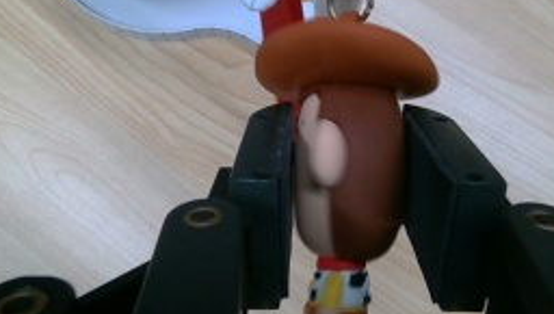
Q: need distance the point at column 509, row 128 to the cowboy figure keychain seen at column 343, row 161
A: Around 24.6 cm.
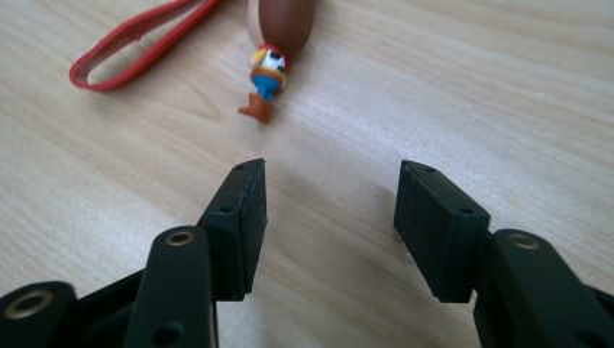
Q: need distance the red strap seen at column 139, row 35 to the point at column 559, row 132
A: Around 16.7 cm.
